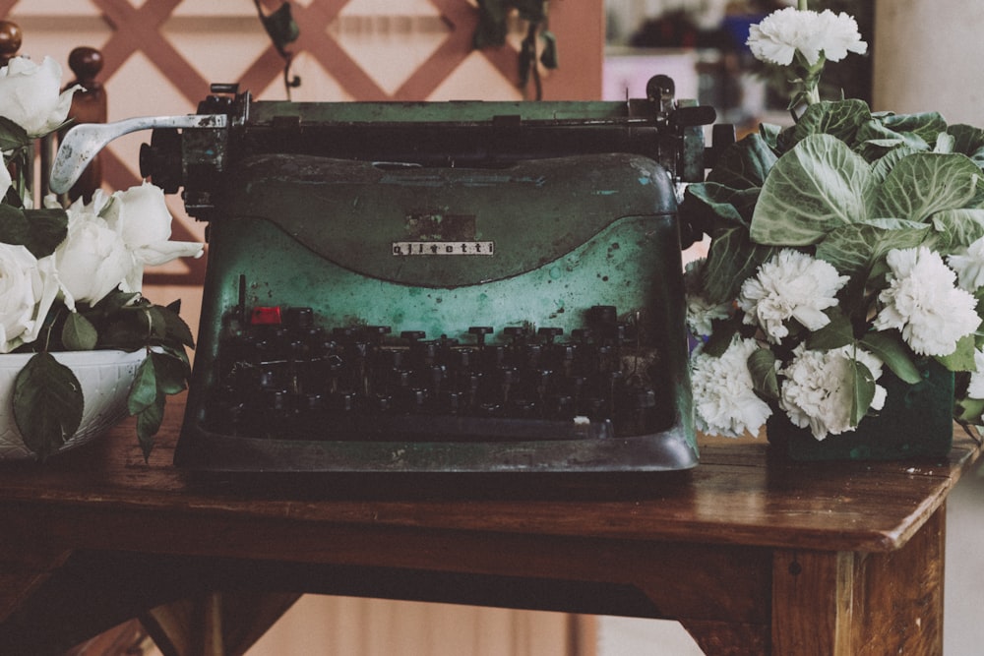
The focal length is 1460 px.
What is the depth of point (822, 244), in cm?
101.4
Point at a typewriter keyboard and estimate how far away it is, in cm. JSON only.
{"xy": [434, 381], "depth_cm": 97.7}
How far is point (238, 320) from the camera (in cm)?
104.6
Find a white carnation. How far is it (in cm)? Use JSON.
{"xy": [805, 36], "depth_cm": 108.1}
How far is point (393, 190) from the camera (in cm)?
106.3
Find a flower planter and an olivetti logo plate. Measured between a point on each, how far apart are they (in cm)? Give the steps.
Flower planter: at (884, 431), depth: about 105.0 cm
Olivetti logo plate: at (443, 248), depth: about 104.6 cm
Difference in the image plane: about 34.4 cm
Depth difference = 105.0 - 104.6 = 0.4 cm
Straight-line distance = sqrt(difference in the image plane^2 + depth difference^2) = sqrt(34.4^2 + 0.4^2) = 34.4 cm
